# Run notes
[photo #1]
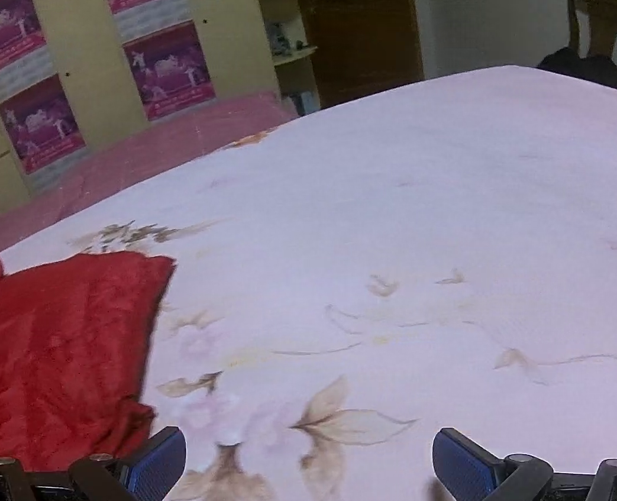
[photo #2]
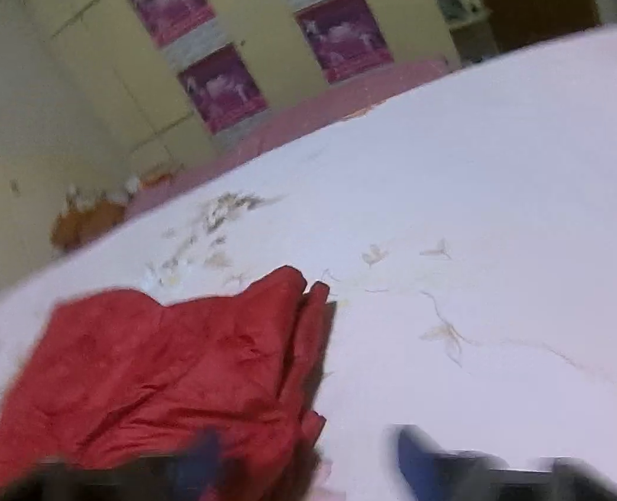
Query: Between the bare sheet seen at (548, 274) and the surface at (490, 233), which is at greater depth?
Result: The more distant is the surface at (490, 233).
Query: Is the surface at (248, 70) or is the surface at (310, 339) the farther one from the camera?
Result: The surface at (248, 70) is the more distant one.
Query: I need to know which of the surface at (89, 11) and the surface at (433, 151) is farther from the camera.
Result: I'd go with the surface at (89, 11).
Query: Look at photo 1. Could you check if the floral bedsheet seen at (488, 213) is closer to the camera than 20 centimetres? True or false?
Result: false
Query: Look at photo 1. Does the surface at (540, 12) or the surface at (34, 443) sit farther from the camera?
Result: That would be the surface at (540, 12).
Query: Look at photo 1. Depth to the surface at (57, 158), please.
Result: It's 202.2 centimetres away.
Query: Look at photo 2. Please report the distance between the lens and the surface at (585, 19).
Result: I'd say 215.0 centimetres.
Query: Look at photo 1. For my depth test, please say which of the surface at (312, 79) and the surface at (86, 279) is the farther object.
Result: The surface at (312, 79) sits farther back.
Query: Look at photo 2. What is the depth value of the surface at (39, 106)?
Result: Roughly 190.9 centimetres from the viewpoint.
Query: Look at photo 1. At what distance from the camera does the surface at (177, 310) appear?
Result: Depth: 29.4 centimetres.
